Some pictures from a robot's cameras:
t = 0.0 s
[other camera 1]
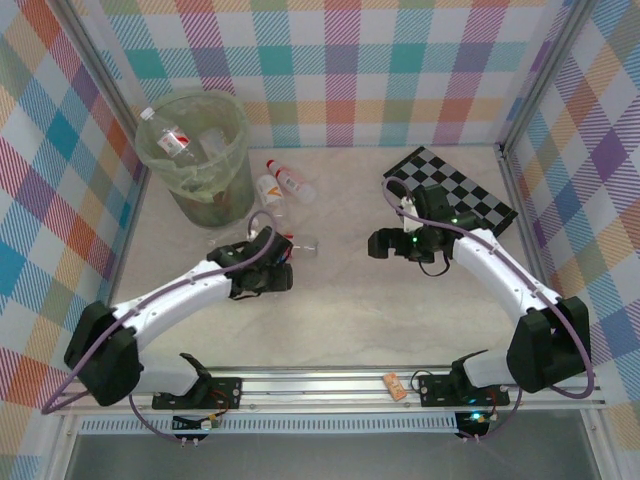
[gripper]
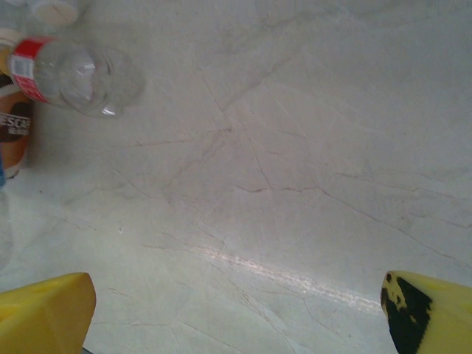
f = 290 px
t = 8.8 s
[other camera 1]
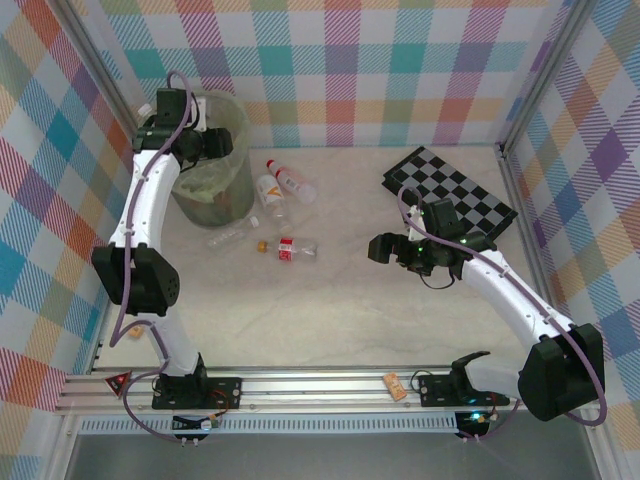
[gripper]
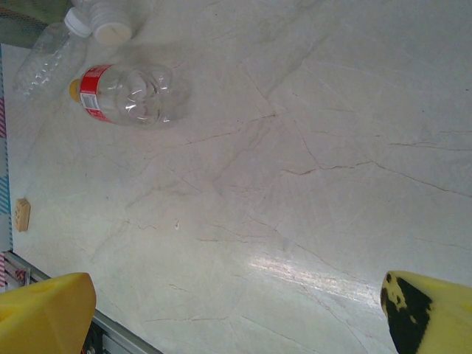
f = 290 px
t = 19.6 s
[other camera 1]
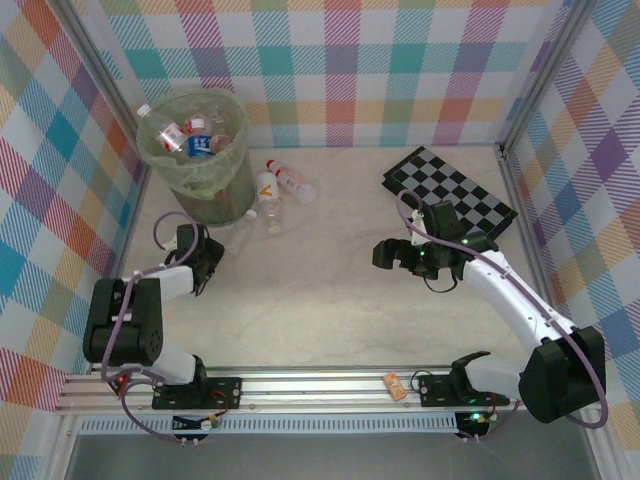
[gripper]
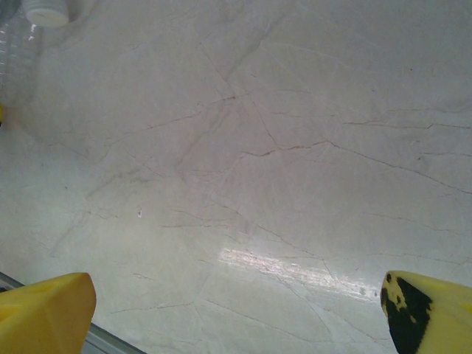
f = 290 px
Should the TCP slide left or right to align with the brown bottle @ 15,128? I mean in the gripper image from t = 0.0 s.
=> left
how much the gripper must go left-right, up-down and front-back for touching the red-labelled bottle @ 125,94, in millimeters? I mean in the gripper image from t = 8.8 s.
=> 100 left, 24 up, 201 forward
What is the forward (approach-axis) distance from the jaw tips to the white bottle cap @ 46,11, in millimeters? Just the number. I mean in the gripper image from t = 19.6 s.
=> 263
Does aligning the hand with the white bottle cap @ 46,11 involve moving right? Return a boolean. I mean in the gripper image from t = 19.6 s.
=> false
